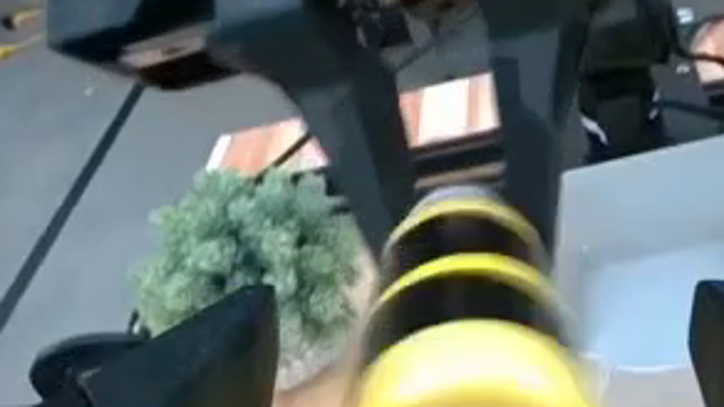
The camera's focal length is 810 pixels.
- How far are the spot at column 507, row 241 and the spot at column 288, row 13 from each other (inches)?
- Around 3.1 inches.
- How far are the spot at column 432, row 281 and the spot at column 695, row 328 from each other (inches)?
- Around 1.4 inches.
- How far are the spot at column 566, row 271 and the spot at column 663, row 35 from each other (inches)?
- Around 6.4 inches.
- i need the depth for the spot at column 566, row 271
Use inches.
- Around 19.9 inches.
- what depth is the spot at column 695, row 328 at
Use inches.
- Around 4.1 inches.
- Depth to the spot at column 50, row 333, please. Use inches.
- Around 89.0 inches.
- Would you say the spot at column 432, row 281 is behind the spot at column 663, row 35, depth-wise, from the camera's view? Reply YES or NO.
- NO.
